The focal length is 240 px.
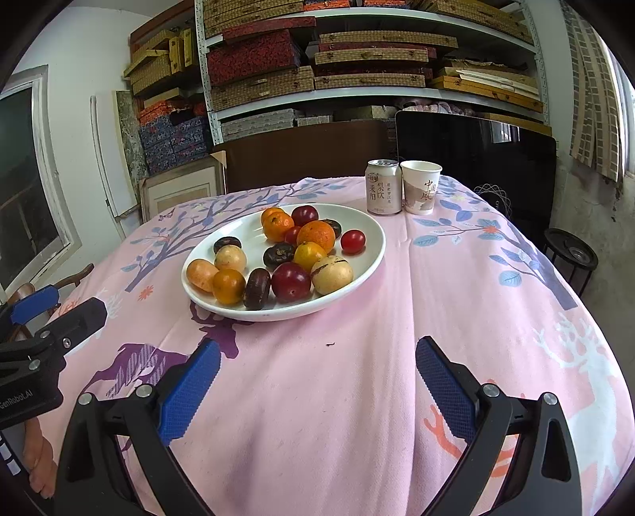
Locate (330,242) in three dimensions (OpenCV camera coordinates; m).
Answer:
(0.014, -0.034, 0.294)

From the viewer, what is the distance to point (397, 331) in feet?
0.672

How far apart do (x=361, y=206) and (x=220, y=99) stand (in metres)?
1.087

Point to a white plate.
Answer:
[369, 254]

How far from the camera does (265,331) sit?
226 millimetres

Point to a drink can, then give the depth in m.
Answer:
(383, 187), 0.378 m

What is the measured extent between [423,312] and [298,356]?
0.402ft

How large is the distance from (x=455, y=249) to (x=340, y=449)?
26.8cm

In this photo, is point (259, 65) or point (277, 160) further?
point (277, 160)

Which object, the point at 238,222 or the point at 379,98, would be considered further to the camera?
the point at 379,98

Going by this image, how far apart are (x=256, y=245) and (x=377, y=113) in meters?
1.047

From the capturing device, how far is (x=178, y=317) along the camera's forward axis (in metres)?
0.252

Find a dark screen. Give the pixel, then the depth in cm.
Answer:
(476,159), 88.3 cm

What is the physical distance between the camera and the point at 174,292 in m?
0.292

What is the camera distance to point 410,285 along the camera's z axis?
0.251m

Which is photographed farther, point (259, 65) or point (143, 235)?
point (259, 65)

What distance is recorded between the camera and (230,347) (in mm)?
213

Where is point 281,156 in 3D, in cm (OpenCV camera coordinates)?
(-18.2, -56.2, 110.3)

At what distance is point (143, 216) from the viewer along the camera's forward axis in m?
1.227

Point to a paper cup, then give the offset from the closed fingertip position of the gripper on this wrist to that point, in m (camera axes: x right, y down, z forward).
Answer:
[421,187], offset (0.166, -0.173, 0.229)

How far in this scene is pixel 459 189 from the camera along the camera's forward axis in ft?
1.516
